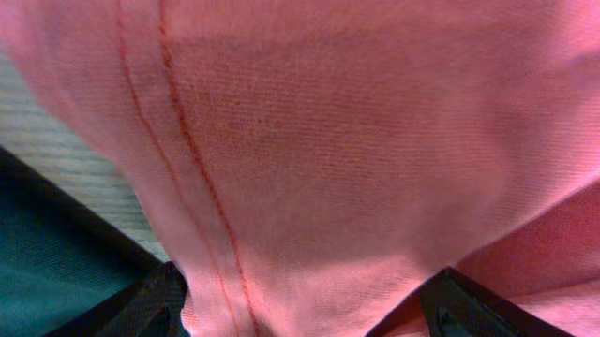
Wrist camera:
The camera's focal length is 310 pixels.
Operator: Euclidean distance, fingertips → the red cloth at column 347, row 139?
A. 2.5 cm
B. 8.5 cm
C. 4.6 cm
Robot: C.
